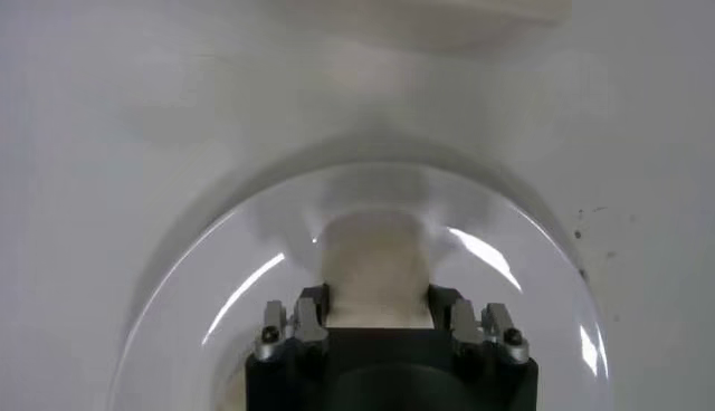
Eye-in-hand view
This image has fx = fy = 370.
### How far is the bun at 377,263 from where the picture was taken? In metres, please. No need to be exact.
Around 0.25 meters

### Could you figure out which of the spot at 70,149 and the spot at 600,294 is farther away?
The spot at 600,294

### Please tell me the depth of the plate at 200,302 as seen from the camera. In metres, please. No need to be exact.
Around 0.23 meters

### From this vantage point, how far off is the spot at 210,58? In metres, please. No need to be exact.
Around 0.23 meters

